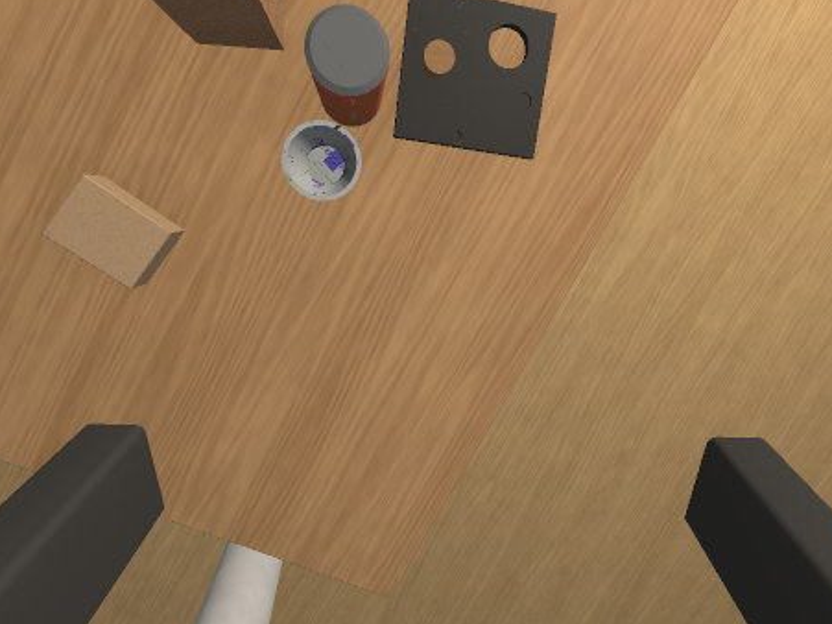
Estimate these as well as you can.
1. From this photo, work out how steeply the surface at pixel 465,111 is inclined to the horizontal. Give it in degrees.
0
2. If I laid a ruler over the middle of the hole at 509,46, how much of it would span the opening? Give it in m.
0.037
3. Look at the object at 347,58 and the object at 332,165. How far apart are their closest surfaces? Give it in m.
0.006
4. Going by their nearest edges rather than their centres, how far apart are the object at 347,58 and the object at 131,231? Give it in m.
0.162
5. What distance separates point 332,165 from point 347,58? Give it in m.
0.142
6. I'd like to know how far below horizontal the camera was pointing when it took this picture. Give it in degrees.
76
